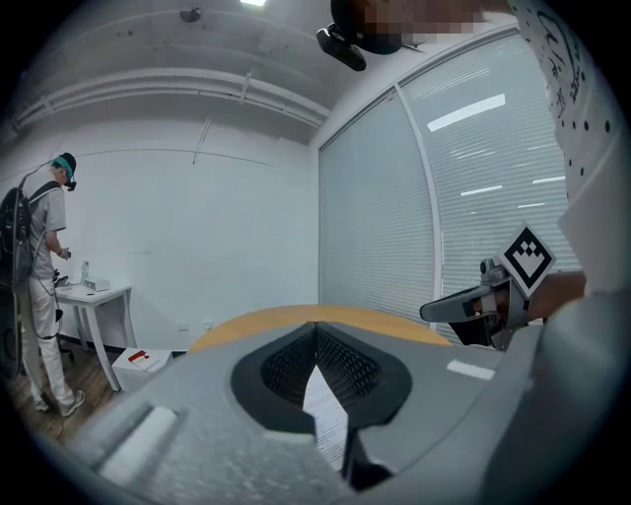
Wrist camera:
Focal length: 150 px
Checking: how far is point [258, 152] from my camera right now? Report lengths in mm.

1569 millimetres

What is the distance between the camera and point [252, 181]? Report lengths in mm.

1529 millimetres

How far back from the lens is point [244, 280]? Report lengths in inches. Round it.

56 inches

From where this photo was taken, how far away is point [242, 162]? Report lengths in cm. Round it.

147 centimetres

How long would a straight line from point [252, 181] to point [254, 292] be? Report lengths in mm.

1229 millimetres

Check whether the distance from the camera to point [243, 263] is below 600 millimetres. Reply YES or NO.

NO

